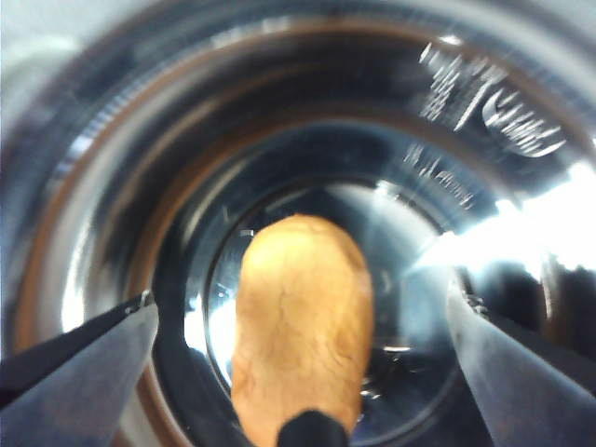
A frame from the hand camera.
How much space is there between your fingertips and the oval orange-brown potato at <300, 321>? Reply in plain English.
About 1.9 cm from the oval orange-brown potato at <300, 321>.
